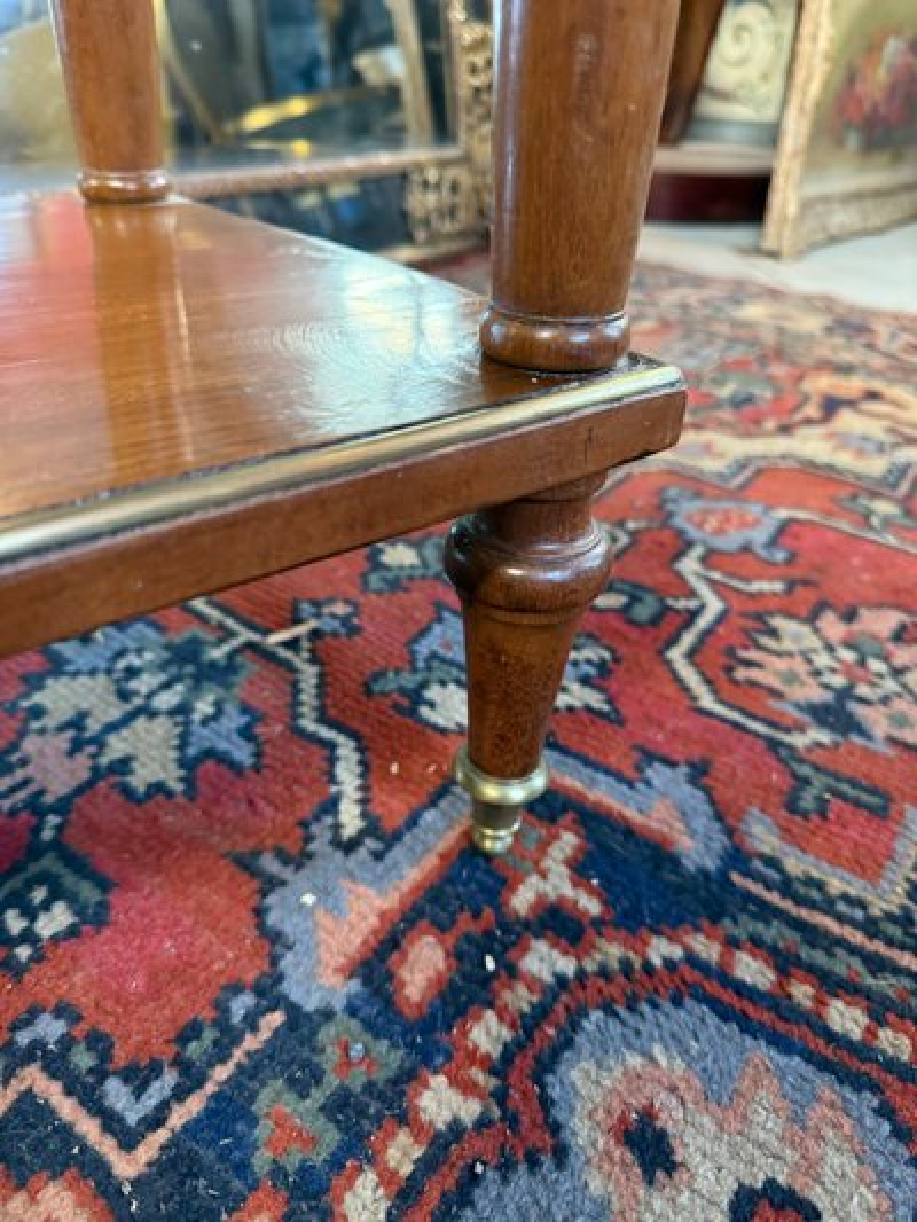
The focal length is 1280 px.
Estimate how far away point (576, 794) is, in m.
0.469
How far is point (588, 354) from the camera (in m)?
0.340
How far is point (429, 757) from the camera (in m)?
0.486
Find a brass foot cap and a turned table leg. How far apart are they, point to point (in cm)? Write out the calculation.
Brass foot cap: at (500, 785), depth ~ 42.1 cm
Turned table leg: at (521, 638), depth ~ 38.1 cm
Gap across the image ~ 5.0 cm
Depth gap = 42.1 - 38.1 = 4.0 cm
Distance = sqrt(gap across the image**2 + depth gap**2) = sqrt(5.0**2 + 4.0**2) = 6.4 cm
